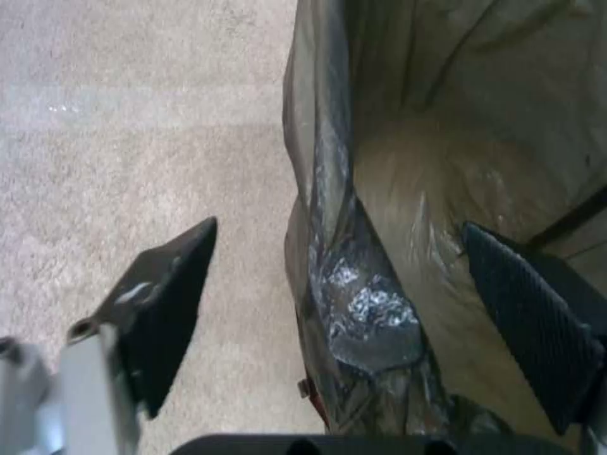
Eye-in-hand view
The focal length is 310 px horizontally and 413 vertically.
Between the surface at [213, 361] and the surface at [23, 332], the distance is 15.9 cm.
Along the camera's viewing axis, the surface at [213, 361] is 26.5 cm out.
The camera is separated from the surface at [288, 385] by 26.6 cm.
